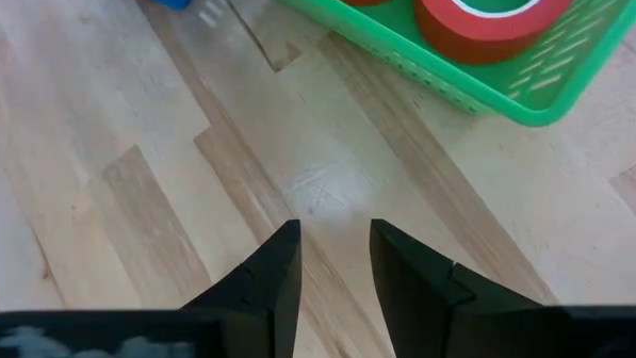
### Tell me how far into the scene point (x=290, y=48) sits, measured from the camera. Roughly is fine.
18 centimetres

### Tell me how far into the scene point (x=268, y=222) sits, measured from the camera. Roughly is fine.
17 centimetres

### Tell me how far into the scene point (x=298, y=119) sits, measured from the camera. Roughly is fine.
17 centimetres

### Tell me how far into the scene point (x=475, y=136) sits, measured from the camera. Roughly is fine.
15 centimetres

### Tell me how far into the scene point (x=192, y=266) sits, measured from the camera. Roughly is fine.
18 centimetres

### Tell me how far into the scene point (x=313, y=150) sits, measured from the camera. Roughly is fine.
17 centimetres

